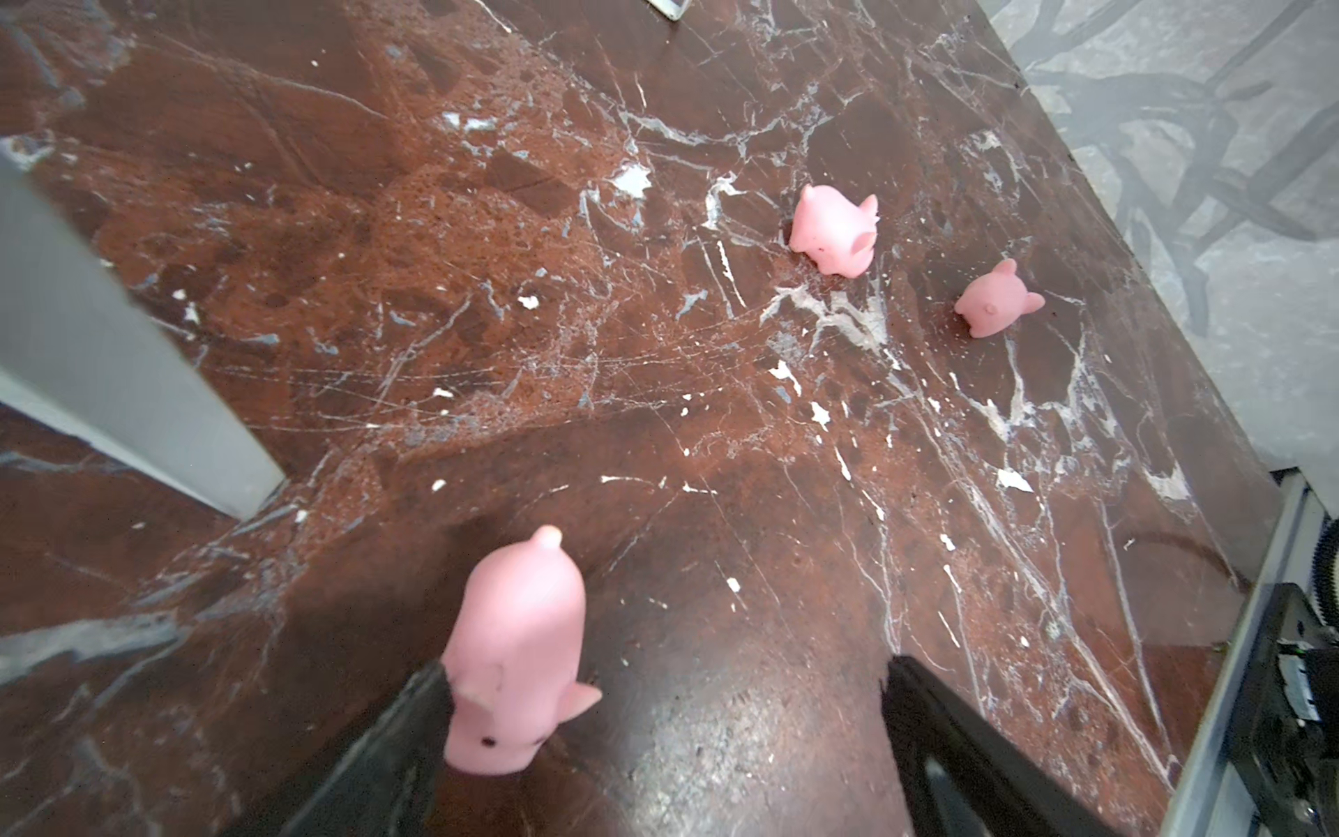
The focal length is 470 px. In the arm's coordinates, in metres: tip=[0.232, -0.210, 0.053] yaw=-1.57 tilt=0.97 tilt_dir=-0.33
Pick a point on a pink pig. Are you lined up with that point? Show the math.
Pink pig: at (513, 646)
Going straight down, the gripper lands at: (592, 676)
Offset right in the picture ≈ -0.027 m
Offset up in the picture ≈ 0.007 m
Picture right, in the arm's axes = (cos(yaw), sin(yaw)) = (cos(-1.57), sin(-1.57)) = (0.001, -1.000)
Picture up, in the arm's axes = (-sin(yaw), cos(yaw)) = (1.000, 0.001)
Move = offset right × picture right + offset up × picture up = -0.027 × (0.001, -1.000) + 0.007 × (1.000, 0.001) = (0.007, 0.027) m
Goal = tip + move = (0.232, -0.210) + (0.007, 0.027) = (0.239, -0.183) m
Length of the move = √(0.007² + 0.027²) = 0.028 m
Lined up (within 0.02 m)? 0.028 ≥ 0.02, so no
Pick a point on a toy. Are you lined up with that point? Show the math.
Toy: at (997, 300)
Going straight down, the gripper lands at: (592, 676)
Offset right in the picture ≈ 0.220 m
Offset up in the picture ≈ 0.173 m
Picture right, in the arm's axes = (cos(yaw), sin(yaw)) = (cos(-1.57), sin(-1.57)) = (0.001, -1.000)
Picture up, in the arm's axes = (-sin(yaw), cos(yaw)) = (1.000, 0.001)
Move = offset right × picture right + offset up × picture up = 0.220 × (0.001, -1.000) + 0.173 × (1.000, 0.001) = (0.173, -0.220) m
Goal = tip + move = (0.232, -0.210) + (0.173, -0.220) = (0.405, -0.430) m
Length of the move = √(0.173² + (-0.220)²) = 0.280 m
Lined up (within 0.02 m)? 0.280 ≥ 0.02, so no
